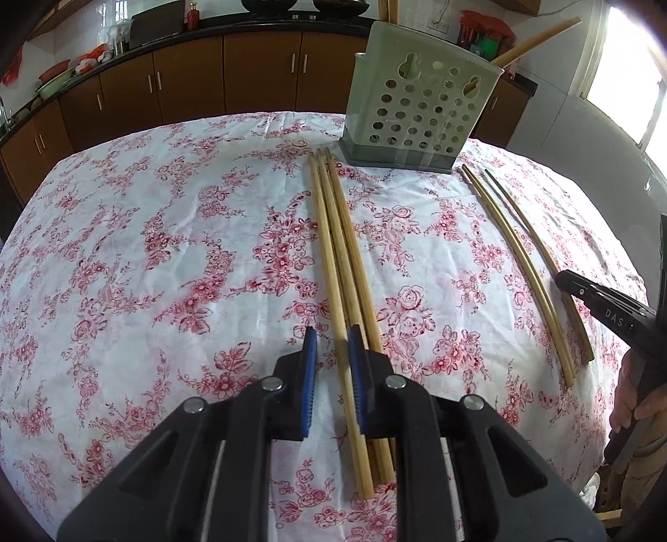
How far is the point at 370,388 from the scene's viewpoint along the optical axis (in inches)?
2.88

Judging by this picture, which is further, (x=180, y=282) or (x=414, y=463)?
(x=180, y=282)

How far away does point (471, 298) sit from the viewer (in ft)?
0.53

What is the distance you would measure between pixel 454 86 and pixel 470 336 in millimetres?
210

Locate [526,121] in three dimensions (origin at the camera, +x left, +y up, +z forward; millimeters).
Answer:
(-1382, 1076, 1183)

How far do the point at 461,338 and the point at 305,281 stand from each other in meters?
0.10

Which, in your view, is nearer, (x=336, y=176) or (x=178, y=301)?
(x=178, y=301)

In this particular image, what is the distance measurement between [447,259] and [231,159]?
21.3 cm

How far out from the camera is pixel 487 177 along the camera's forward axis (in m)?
0.28

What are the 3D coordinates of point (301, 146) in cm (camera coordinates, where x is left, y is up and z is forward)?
(3.2, 13.2, 24.4)

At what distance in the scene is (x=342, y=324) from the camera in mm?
138

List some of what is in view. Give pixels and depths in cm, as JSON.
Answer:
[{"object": "pale green perforated holder", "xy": [420, 112], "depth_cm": 19.1}]

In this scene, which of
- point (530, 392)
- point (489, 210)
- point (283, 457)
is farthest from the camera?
point (489, 210)

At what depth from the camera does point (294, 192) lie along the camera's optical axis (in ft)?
0.65

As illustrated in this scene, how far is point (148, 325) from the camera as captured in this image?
120 mm

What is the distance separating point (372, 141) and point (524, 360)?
8.93 inches

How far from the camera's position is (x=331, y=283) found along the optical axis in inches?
5.94

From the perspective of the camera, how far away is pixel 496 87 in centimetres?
104.1
